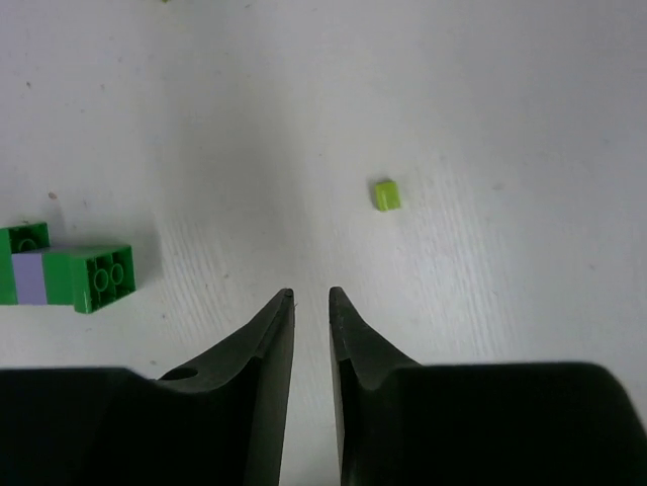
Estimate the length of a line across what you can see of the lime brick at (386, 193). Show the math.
Physical size ≈ 1.7 cm
Opposite edges: (384, 182), (389, 210)
Size in the image = sqrt((389 - 384)^2 + (210 - 182)^2) = 28 px
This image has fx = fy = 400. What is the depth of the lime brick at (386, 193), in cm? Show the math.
Depth = focal length * physical size / size in the image = 400 * 1.7 / 28 = 24.3 cm
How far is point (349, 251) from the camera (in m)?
0.256
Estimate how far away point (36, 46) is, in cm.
24.8
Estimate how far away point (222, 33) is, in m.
0.240
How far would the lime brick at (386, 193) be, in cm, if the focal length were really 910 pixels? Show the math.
Depth = focal length * physical size / size in the image = 910 * 1.7 / 28 = 55.2 cm
